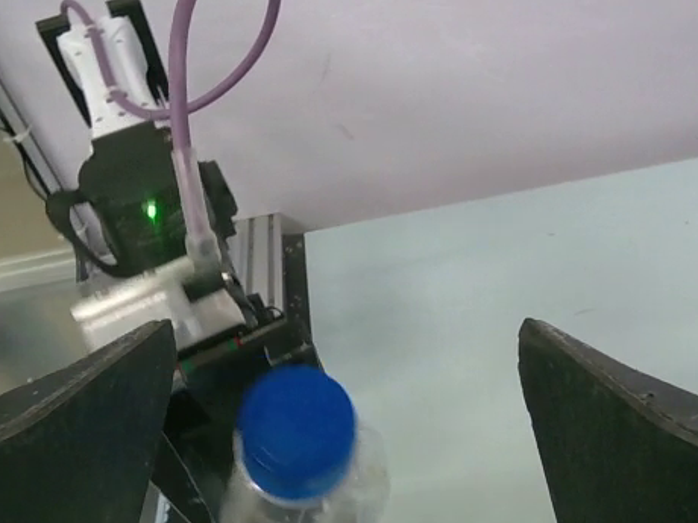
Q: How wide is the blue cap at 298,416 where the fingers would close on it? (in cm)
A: 3.0 centimetres
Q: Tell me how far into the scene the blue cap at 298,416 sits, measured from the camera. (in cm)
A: 15.1 centimetres
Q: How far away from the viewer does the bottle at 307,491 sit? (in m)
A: 0.150 metres
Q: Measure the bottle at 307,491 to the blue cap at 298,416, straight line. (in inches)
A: 0.8 inches
